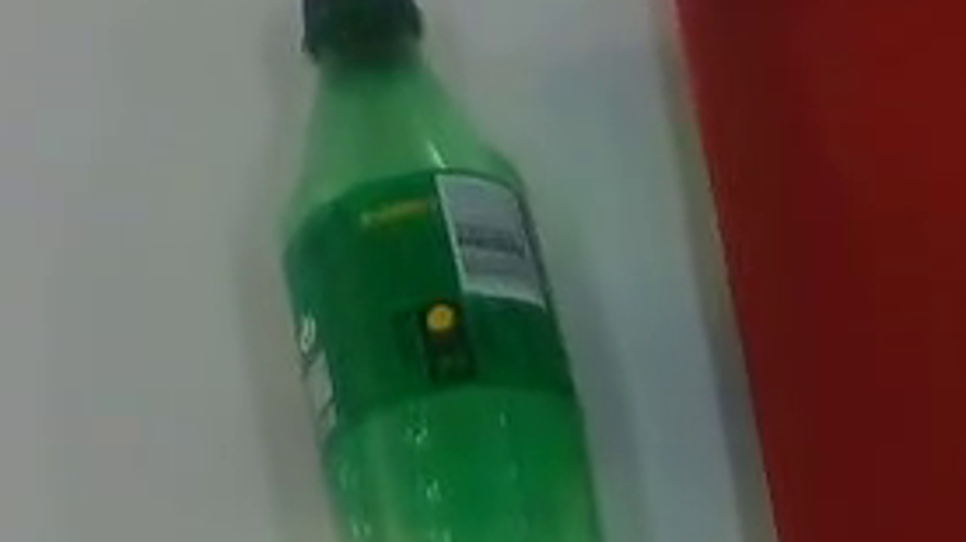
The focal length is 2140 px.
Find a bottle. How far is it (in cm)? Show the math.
Position in the image: (435, 368)
Opposite edges: (324, 467), (574, 400)
Apparent size = sqrt((574 - 324)^2 + (467 - 400)^2) = 259 px
Physical size: about 5.7 cm
Depth = focal length * physical size / apparent size = 2140 * 5.7 / 259 = 47.1 cm
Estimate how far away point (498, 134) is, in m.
0.571
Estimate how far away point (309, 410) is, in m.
0.513
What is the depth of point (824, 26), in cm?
60.9
